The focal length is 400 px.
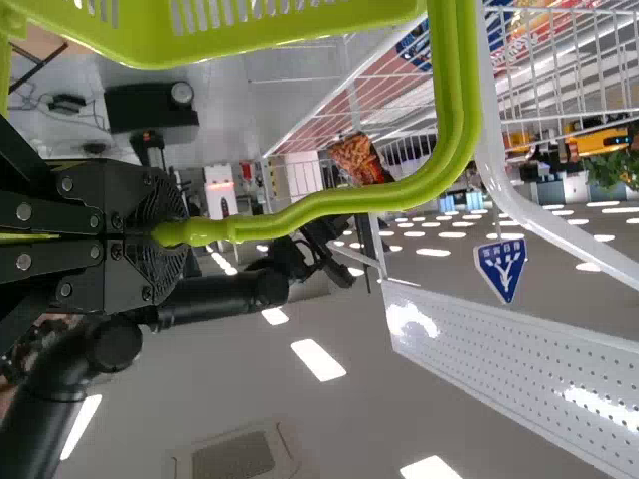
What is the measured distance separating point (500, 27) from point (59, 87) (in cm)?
293.5

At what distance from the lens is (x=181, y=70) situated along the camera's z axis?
265.1 centimetres

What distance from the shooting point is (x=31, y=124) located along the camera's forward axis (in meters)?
3.125

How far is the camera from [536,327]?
0.563m

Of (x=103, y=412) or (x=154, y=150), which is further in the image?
(x=103, y=412)

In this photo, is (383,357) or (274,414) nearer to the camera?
(274,414)

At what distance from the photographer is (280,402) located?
3568 millimetres

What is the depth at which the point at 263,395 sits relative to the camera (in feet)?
12.185

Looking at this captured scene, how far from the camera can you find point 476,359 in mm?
709

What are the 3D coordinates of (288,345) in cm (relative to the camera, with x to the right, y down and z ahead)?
(-38.5, 131.0, 488.8)

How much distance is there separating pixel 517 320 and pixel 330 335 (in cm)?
457.2

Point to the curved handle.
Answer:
(330, 205)

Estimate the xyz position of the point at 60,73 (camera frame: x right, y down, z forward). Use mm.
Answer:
(-1567, -1004, 2360)

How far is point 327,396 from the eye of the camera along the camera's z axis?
11.611ft

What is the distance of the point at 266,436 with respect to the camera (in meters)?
3.050

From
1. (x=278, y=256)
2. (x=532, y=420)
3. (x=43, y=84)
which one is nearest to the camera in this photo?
(x=532, y=420)

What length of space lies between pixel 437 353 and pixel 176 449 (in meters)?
2.961

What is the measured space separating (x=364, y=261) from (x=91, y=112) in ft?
9.727
